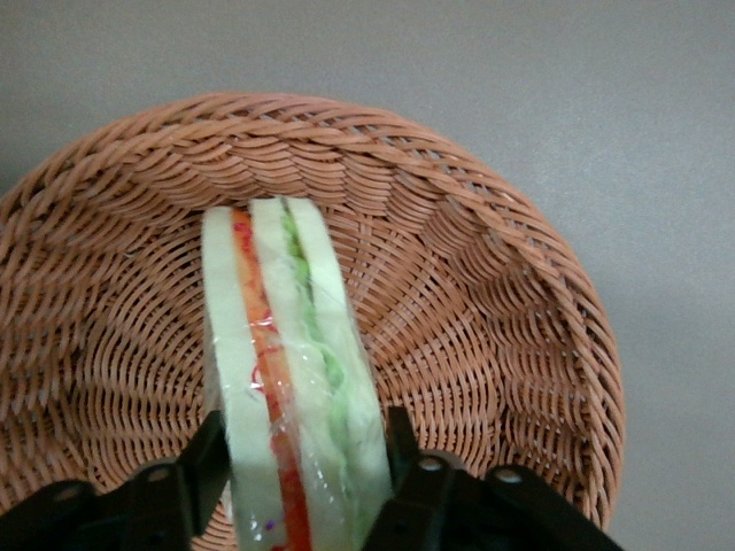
[request] Starting from the middle of the photo, should the arm slide right or left to touch the basket at (505, 297)?
[reply] right
[request] Which way should the camera pan to push the basket at (505, 297) out of the frame as quickly as possible: left or right?
[reply] left
